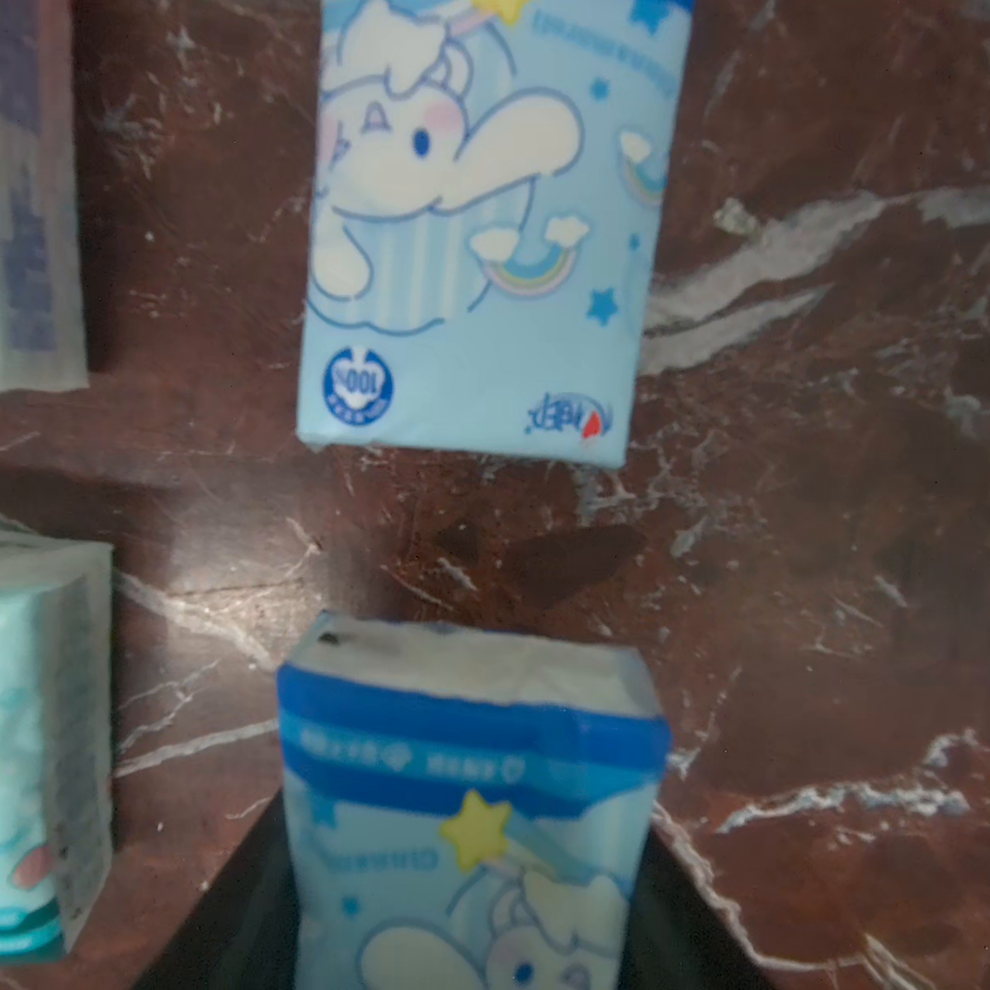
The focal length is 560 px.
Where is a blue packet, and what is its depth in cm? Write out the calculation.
Position in the image: (478, 751)
Edge pixels: (285, 801), (652, 801)
Size in the image = 652 - 285 = 367 px
Actual size ≈ 4.6 cm
Depth = focal length · actual size / size in the image = 560 · 4.6 / 367 = 7.0 cm
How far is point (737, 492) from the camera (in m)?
0.12
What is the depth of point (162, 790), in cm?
12.8
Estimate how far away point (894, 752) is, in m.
0.13
